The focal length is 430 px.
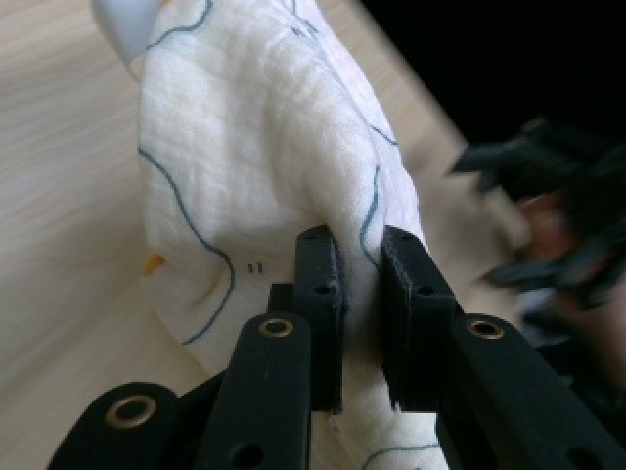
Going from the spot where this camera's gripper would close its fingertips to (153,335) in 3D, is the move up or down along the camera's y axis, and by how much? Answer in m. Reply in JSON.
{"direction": "down", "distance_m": 0.033}

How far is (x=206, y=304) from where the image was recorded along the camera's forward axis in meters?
0.129

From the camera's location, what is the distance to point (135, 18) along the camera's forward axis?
11.4cm

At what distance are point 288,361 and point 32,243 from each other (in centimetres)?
14.0

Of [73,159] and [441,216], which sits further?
[441,216]

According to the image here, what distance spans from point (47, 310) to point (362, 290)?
0.407 ft

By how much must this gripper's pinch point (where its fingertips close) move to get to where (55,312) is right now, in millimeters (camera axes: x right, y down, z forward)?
(-104, 21, 41)

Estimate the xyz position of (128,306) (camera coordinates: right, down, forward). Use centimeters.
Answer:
(-7.4, 2.9, 17.1)

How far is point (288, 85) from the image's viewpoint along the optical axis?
91mm

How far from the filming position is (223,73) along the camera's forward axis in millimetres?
97

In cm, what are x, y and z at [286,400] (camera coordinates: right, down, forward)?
(-0.3, 2.1, 5.4)

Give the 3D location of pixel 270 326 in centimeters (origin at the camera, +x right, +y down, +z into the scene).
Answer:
(-0.7, 1.5, 7.1)

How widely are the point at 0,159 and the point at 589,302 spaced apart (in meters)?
0.317

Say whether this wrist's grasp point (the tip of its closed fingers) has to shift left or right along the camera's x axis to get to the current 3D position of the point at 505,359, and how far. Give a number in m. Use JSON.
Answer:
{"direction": "right", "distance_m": 0.018}

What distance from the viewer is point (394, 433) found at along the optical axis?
82 millimetres

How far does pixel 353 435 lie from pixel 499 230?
1.216ft

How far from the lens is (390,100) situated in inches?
14.59

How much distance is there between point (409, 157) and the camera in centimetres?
35.6

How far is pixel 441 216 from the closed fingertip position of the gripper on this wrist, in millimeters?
257

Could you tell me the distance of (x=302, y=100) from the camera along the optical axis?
9.0 centimetres

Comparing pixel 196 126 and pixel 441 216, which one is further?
pixel 441 216

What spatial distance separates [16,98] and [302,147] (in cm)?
14.9

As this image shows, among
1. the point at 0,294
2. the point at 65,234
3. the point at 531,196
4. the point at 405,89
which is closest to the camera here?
the point at 0,294

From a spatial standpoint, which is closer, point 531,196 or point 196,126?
point 196,126

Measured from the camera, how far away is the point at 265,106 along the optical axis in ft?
0.310

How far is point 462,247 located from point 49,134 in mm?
298

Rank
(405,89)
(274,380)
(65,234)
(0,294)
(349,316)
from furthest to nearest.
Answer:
(405,89) > (65,234) > (0,294) > (349,316) > (274,380)
